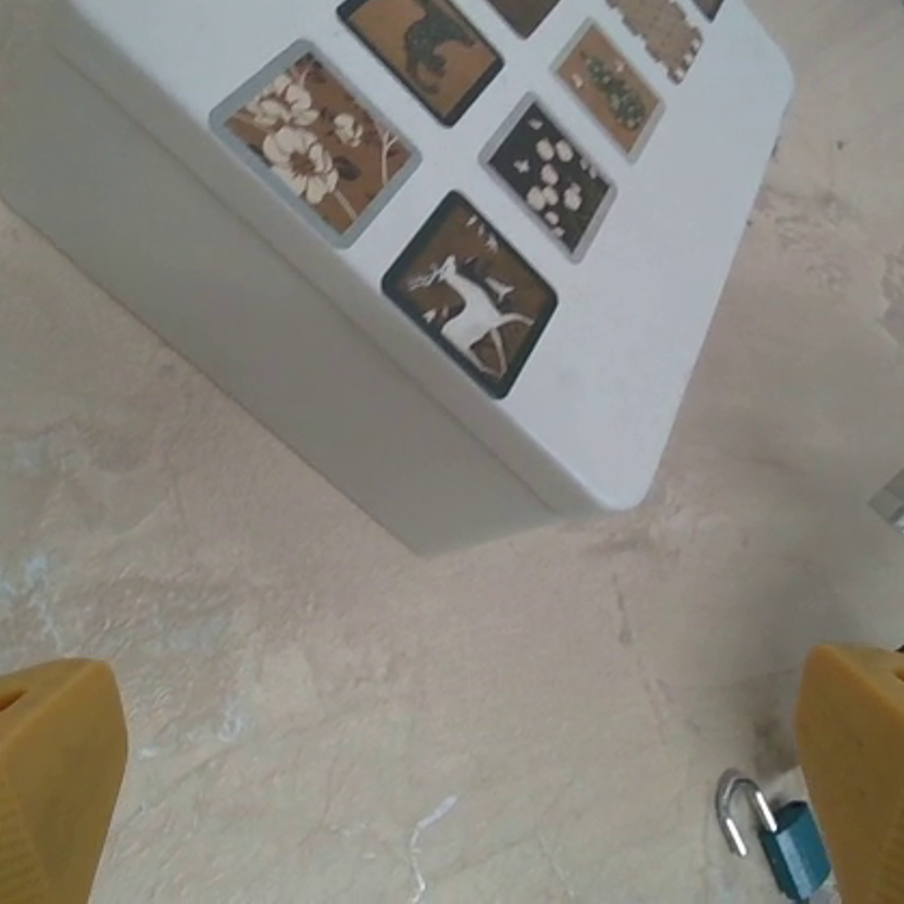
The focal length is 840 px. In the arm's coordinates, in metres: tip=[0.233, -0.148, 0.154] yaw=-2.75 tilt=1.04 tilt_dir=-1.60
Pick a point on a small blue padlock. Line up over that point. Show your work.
Small blue padlock: at (790, 838)
Where the gripper would land: (102, 735)
Error right in the picture ~ 0.248 m
Error up in the picture ~ -0.026 m
Picture right, in the arm's axes = (cos(yaw), sin(yaw)) = (cos(-2.75), sin(-2.75)) = (-0.924, -0.382)
Picture up, in the arm's axes = (-sin(yaw), cos(yaw)) = (0.382, -0.924)
Move = error right * picture right + error up * picture up = 0.248 * (-0.924, -0.382) + (-0.026) * (0.382, -0.924) = (-0.239, -0.071) m
Goal = tip + move = (0.233, -0.148) + (-0.239, -0.071) = (-0.006, -0.219) m
Distance to move = sqrt((-0.239)**2 + (-0.071)**2) = 0.249 m
Lined up already (within 0.02 m)? 0.249 >= 0.02, so no
